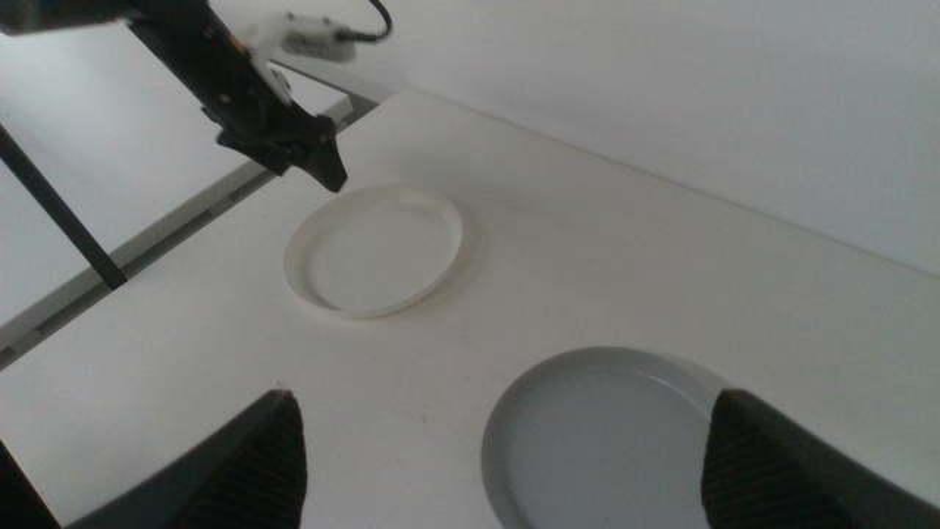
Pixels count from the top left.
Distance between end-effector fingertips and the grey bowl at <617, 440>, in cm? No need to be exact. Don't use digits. forty-one centimetres
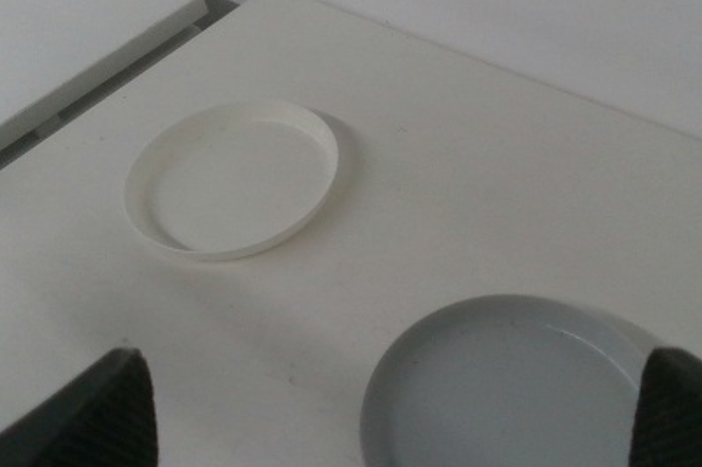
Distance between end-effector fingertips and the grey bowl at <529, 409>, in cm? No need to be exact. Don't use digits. forty-one centimetres
